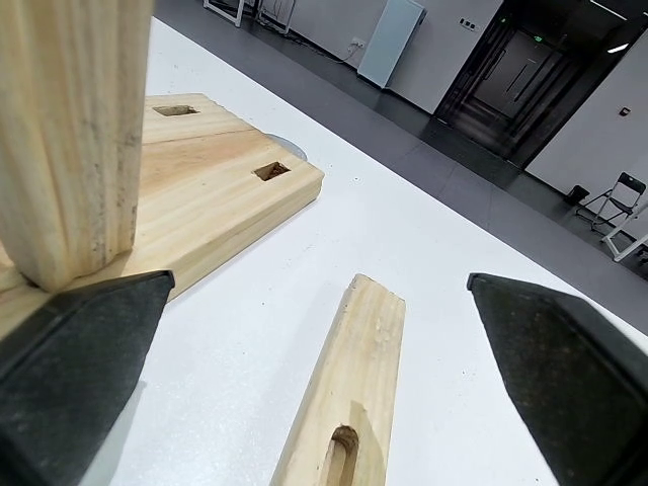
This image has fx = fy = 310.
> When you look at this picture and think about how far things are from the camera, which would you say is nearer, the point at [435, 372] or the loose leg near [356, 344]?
The loose leg near [356, 344] is in front.
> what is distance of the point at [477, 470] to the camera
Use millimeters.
Looks like 149 mm.
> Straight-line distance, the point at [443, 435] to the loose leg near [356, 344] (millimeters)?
I get 66 mm.
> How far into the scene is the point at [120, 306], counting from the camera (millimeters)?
Roughly 71 mm.
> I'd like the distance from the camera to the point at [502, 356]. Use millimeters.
It's about 81 mm away.
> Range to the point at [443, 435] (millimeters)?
It's about 155 mm away.
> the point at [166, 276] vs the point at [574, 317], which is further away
The point at [166, 276] is deeper.
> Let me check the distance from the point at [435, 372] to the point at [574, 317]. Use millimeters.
I'd say 138 mm.
